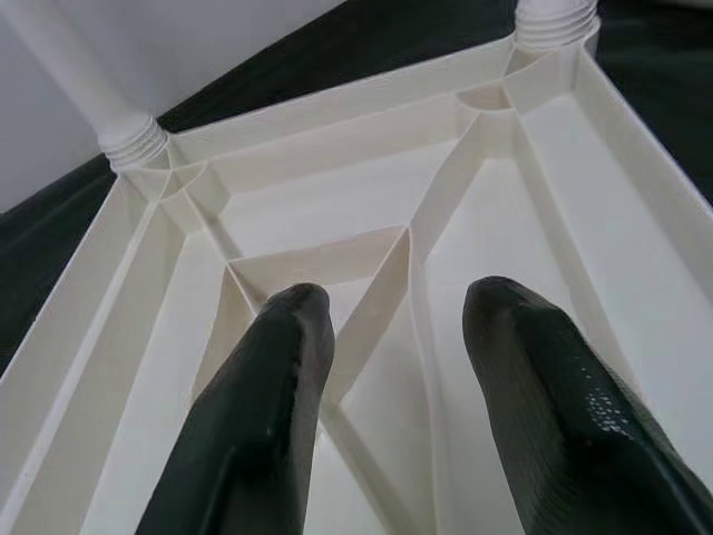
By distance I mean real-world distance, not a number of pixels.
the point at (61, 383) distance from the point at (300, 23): 0.520 m.
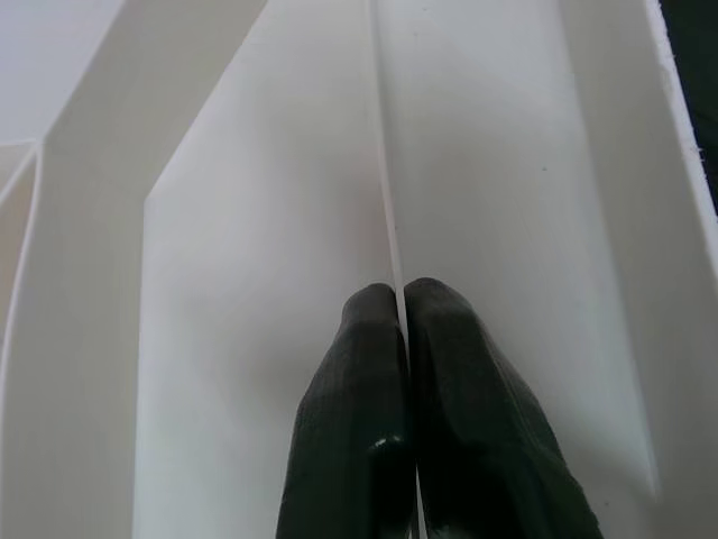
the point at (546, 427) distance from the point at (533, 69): 0.114 m.
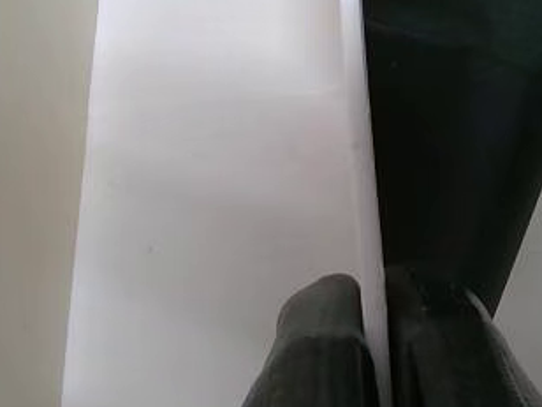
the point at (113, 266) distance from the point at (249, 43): 0.065 m.
